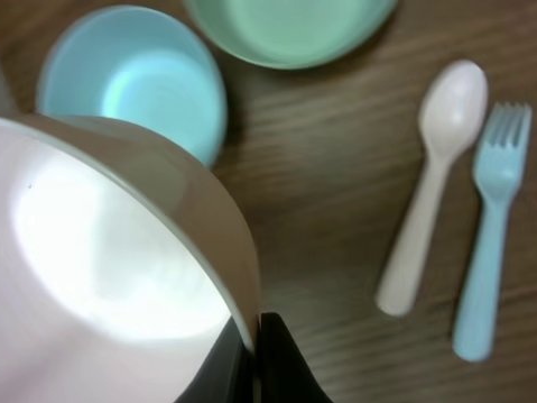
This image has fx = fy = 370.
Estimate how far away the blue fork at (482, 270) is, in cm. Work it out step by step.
Actual size ≈ 15.9 cm
Edges: (469, 360), (508, 104)
Size in the image = √((508 - 469)² + (360 - 104)²) = 259 px
Distance from the camera = focal length × actual size / size in the image = 370 × 15.9 / 259 = 22.7 cm
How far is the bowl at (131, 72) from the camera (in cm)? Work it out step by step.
Actual size ≈ 11.3 cm
Edges: (54, 48), (225, 102)
Size in the image = √((225 - 54)² + (102 - 48)²) = 179 px
Distance from the camera = focal length × actual size / size in the image = 370 × 11.3 / 179 = 23.4 cm
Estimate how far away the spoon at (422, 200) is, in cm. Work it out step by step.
Actual size ≈ 15.9 cm
Edges: (386, 312), (469, 61)
Size in the image = √((469 - 386)² + (312 - 61)²) = 264 px
Distance from the camera = focal length × actual size / size in the image = 370 × 15.9 / 264 = 22.3 cm
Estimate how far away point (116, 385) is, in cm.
13.3
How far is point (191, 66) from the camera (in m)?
0.247
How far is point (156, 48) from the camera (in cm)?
24.5
